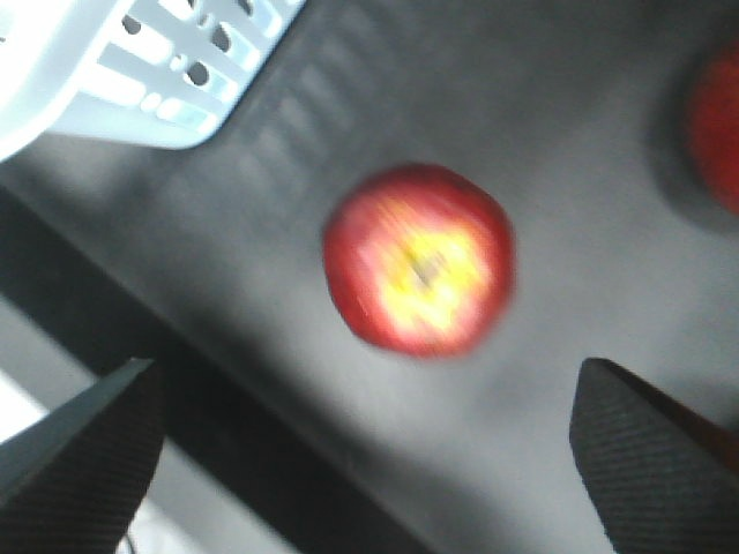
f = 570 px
How far is the spot at pixel (x=238, y=236) from where the picture was taken?
Options: 13 cm | 59 cm | 28 cm | 126 cm
Answer: 28 cm
How far is the spot at pixel (x=522, y=166) from where the picture was taken?
Options: 15 cm | 26 cm
Answer: 26 cm
How far is the spot at pixel (x=564, y=420) from where the picture was taken?
Options: 6 cm | 12 cm | 26 cm
Answer: 26 cm
